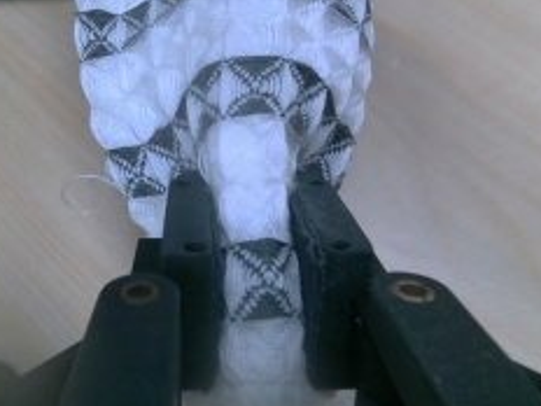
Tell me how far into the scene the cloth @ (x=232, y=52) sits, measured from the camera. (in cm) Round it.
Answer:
About 9 cm
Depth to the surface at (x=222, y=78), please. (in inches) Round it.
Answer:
About 4 in
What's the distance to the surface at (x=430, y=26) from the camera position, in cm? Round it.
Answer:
About 18 cm
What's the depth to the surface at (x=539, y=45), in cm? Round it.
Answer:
About 18 cm
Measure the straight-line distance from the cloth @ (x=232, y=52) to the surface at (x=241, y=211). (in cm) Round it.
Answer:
About 3 cm
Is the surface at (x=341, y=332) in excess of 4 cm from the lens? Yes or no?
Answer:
Yes
